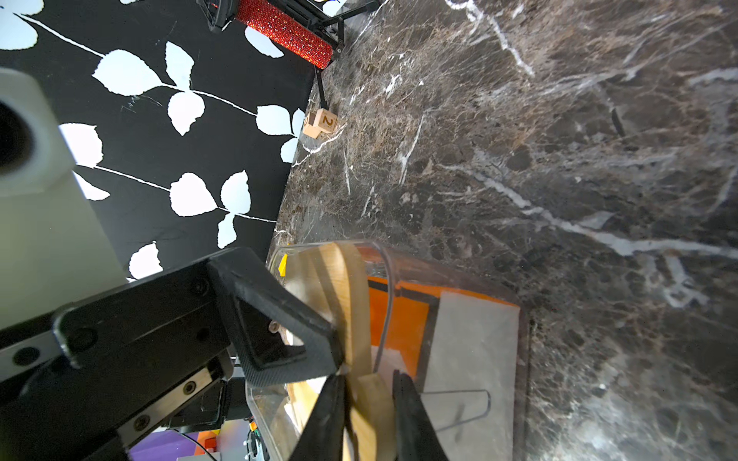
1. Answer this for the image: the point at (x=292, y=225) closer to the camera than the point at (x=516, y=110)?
No.
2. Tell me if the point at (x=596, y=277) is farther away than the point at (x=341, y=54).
No.
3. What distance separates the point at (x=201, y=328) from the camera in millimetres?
130 mm.
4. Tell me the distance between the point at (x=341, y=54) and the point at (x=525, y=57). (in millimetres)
386 mm.
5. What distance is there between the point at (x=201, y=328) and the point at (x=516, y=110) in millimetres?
228 mm.
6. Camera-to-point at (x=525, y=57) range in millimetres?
179 mm.
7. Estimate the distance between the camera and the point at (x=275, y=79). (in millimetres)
661 mm.
